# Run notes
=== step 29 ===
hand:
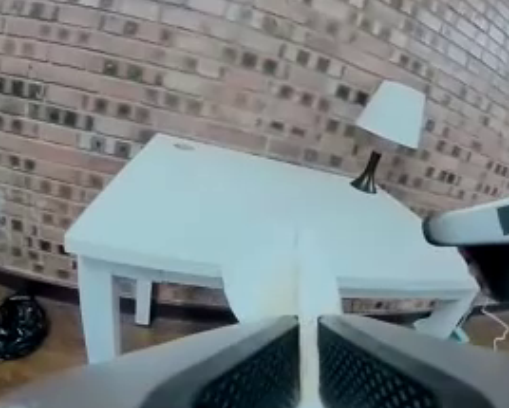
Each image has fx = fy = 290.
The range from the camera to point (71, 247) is 34.7 cm.
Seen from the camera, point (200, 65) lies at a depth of 81.0 cm.
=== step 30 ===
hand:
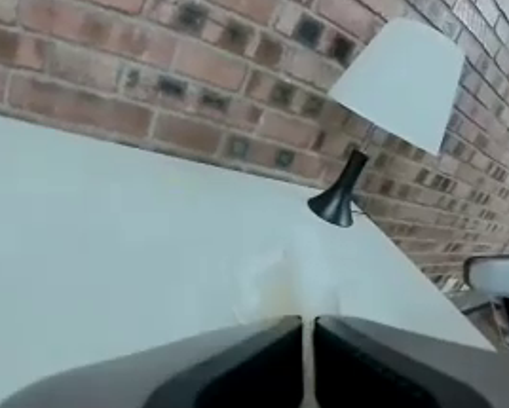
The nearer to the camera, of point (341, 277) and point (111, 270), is point (111, 270).
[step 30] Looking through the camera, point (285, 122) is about 53.2 cm away.
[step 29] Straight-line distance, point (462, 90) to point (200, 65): 101.8 cm.
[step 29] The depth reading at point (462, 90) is 92.0 cm.
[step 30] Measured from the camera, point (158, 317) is 23.6 cm away.
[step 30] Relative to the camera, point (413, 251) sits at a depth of 93.7 cm.
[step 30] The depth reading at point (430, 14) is 46.4 cm.
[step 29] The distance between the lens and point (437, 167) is 106.0 cm.
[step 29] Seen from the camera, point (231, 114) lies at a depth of 88.5 cm.
